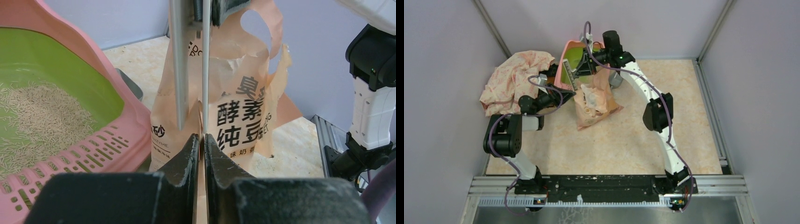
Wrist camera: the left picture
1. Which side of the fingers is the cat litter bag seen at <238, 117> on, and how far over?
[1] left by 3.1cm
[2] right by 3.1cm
[2]
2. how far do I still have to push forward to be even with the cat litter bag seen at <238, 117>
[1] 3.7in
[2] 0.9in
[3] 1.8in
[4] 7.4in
[2]
